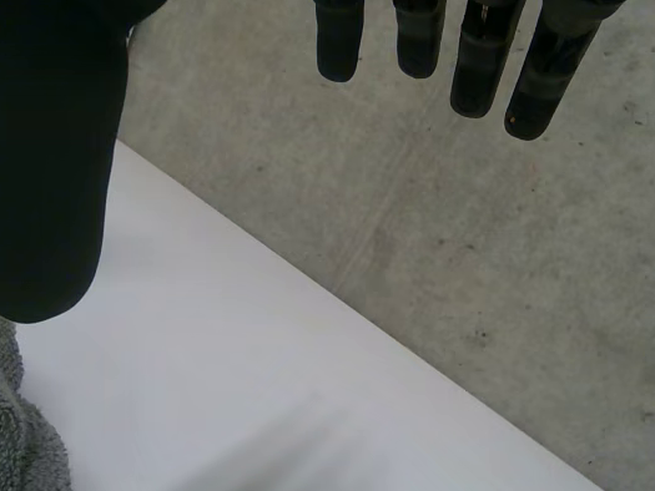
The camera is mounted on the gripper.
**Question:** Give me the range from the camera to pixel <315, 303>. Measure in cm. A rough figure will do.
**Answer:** 67

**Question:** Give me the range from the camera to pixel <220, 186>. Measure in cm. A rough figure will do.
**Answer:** 83

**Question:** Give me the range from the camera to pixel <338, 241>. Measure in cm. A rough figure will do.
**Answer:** 74

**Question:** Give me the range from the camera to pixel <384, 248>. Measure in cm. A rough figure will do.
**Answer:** 70

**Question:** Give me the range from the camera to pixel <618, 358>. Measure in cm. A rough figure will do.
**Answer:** 58

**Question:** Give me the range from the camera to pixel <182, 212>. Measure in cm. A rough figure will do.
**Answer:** 74

